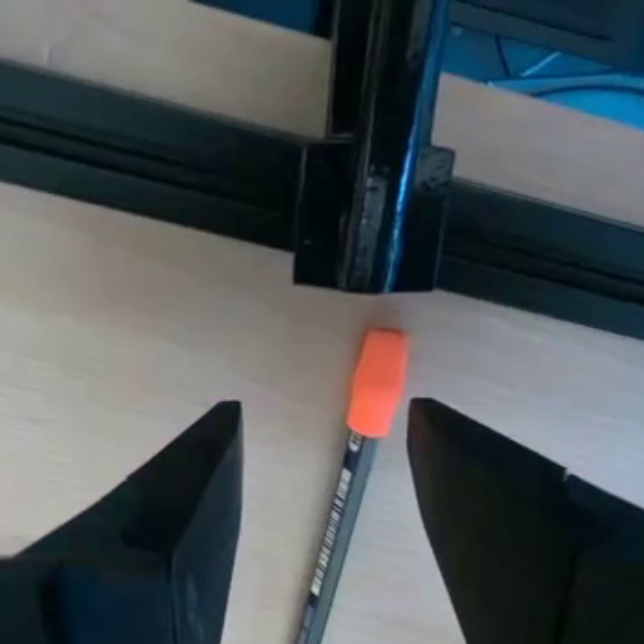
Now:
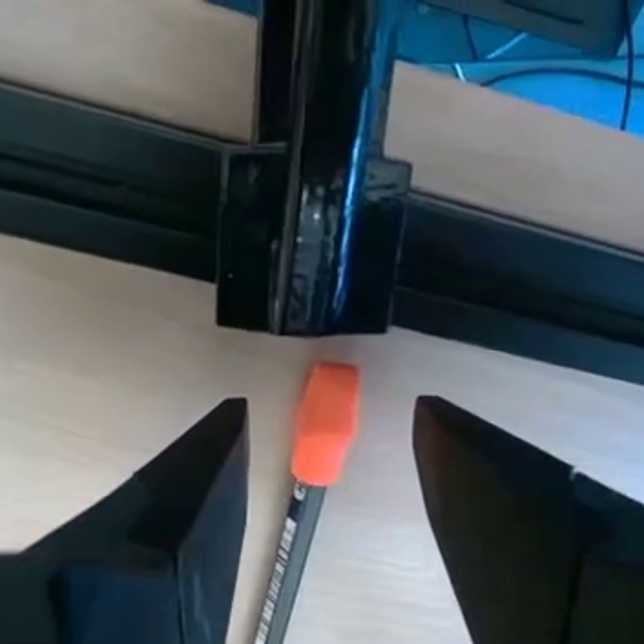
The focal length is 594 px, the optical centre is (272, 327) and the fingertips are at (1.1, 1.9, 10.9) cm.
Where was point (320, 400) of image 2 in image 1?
[372, 361]
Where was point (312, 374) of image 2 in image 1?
[367, 337]
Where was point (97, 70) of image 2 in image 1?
[196, 83]
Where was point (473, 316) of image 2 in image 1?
[511, 282]
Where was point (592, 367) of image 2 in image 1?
[615, 328]
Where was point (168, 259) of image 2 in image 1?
[256, 233]
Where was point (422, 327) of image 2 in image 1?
[464, 290]
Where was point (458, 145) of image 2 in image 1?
[493, 138]
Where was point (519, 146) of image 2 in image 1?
[545, 140]
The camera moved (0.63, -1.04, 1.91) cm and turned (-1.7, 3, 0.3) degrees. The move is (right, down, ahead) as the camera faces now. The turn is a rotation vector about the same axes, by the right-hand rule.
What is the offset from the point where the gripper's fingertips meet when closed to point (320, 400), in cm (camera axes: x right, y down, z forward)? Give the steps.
Same point in image 1: (372, 361)
Lens distortion: small
With the camera's turn undone = (372, 361) rotated by (1.7, -3, -0.3) degrees = (340, 343)
Disparity in y = 343 − 400 = -57 px
Pixels from centre = 343 − 327 = 16 px
Depth = (focal length × move down − pixels from centre × move ahead) ÷ disparity = (594 × (-1.04) − 16 × 1.91) ÷ (-57) = (-617.76 − 30.56) ÷ (-57) = -648.32 ÷ (-57) = 11.4 cm
Right of the camera = (x − centre x) × depth ÷ focal length = (320 − 272) × 11.4 ÷ 594 = 0.9 cm
Down from the camera = (y − centre y) × depth ÷ focal length = (400 − 327) × 11.4 ÷ 594 = 1.4 cm
Offset = (right, down, depth) − fingertips = (0.9, 1.4, 11.4) − (1.1, 1.9, 10.9) = (-0.2, -0.5, 0.5) cm
Between the fingers? maybe
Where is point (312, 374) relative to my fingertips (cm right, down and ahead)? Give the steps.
Same point in image 1: (367, 337)
Lens distortion: small
With the camera's turn undone = (367, 337) rotated by (1.7, -3, -0.3) degrees = (335, 319)
Disparity in y = 319 − 374 = -55 px
Pixels from centre = 319 − 327 = -8 px
Depth = (focal length × move down − pixels from centre × move ahead) ÷ disparity = (594 × (-1.04) − (-8) × 1.91) ÷ (-55) = (-617.76 − (-15.28)) ÷ (-55) = -602.48 ÷ (-55) = 11.0 cm
Right of the camera = (x − centre x) × depth ÷ focal length = (312 − 272) × 11.0 ÷ 594 = 0.7 cm
Down from the camera = (y − centre y) × depth ÷ focal length = (374 − 327) × 11.0 ÷ 594 = 0.9 cm
Offset = (right, down, depth) − fingertips = (0.7, 0.9, 11.0) − (1.1, 1.9, 10.9) = (-0.4, -1.0, 0.1) cm
Between the fingers? yes
